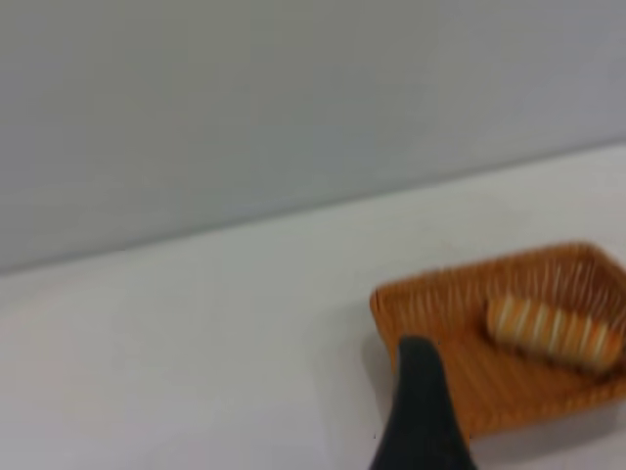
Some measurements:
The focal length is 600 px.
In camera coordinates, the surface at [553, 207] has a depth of 36.1in.
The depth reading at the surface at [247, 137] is 32.8in.
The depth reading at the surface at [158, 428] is 25.0in.
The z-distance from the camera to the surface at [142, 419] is 25.3in.
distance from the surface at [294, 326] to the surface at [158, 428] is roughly 7.8in
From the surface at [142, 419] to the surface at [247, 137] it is 15.6in.
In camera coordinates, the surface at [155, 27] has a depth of 27.5in.
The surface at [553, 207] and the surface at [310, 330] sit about 17.2in from each other.
